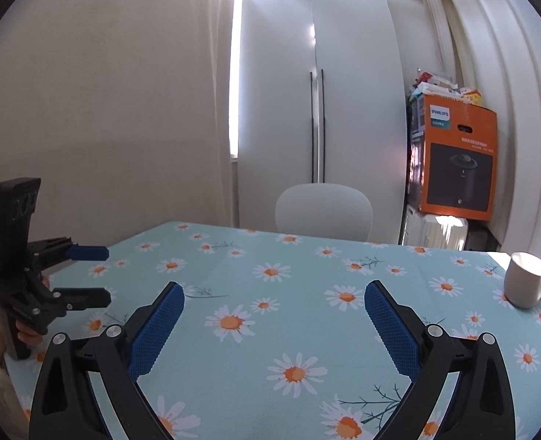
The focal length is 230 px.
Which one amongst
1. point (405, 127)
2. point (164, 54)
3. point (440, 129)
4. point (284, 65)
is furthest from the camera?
point (284, 65)

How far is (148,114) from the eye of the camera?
53.7cm

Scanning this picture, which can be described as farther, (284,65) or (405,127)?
(284,65)

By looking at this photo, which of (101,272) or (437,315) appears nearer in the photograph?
(437,315)

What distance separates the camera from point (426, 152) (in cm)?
76.5

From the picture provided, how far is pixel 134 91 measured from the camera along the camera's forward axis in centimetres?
47.2

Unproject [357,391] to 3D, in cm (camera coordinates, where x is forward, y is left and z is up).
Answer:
(14.7, -7.8, -15.3)

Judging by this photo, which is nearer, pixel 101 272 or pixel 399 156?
pixel 101 272

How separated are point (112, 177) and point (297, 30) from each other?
4.280 feet

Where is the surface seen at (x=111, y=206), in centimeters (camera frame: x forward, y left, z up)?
(46.3, 39.8, 3.3)

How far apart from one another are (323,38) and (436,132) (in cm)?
82.7

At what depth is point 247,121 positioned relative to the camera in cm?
127.2

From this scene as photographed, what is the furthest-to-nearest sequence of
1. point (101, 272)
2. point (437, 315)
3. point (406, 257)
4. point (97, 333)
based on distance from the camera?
point (406, 257) → point (101, 272) → point (437, 315) → point (97, 333)

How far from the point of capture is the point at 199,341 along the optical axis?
217mm

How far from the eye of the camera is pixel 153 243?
19.25 inches

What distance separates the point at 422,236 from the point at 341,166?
0.564 m

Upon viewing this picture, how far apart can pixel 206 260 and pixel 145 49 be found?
0.655 metres

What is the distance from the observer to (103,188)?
17.05 inches

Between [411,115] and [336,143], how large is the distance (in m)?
0.459

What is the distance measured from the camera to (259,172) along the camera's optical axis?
1.334 meters

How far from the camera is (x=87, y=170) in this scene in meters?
0.384

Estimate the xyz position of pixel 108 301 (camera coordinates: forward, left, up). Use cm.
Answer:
(14.5, 13.6, -6.8)

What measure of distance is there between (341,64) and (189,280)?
1270mm
